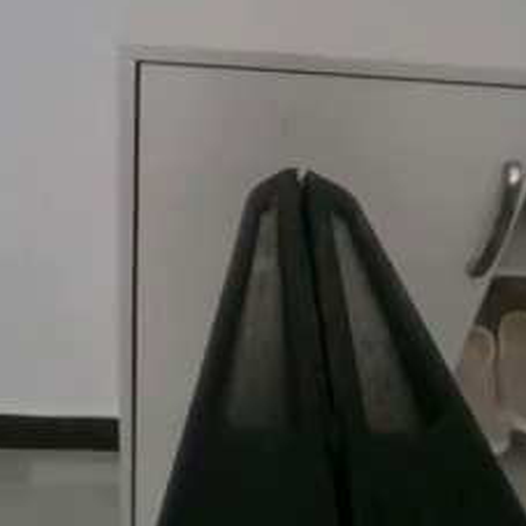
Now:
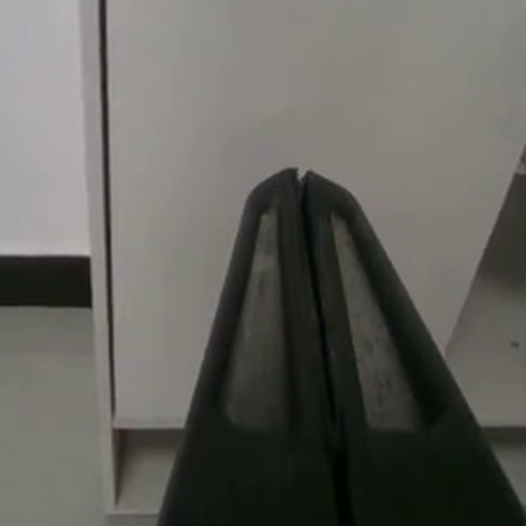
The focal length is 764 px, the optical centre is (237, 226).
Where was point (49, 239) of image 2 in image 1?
[84, 403]
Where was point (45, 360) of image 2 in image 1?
[79, 500]
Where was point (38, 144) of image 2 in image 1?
[79, 347]
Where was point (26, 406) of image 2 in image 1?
out of view
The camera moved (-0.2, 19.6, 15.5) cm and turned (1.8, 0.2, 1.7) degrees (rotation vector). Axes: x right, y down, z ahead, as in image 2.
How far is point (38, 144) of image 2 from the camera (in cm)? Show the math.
Match in image 1: (79, 347)
Lens distortion: small
Without the rotation = (79, 347) rotated by (-1.8, -0.2, -1.7) degrees = (79, 377)
Shift in y = 377 - 144 = 233 px
Pixels from centre = 377 - 226 = 151 px
Depth = (focal length · move down - pixels from centre · move ahead) / shift = (764 · 19.6 - 151 · 15.5) / 233 = (14974.4 - 2340.5) / 233 = 12633.9 / 233 = 54.2 cm
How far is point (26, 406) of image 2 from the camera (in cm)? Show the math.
Match in image 1: out of view, so can't triangulate
Depth ≈ 55.4 cm
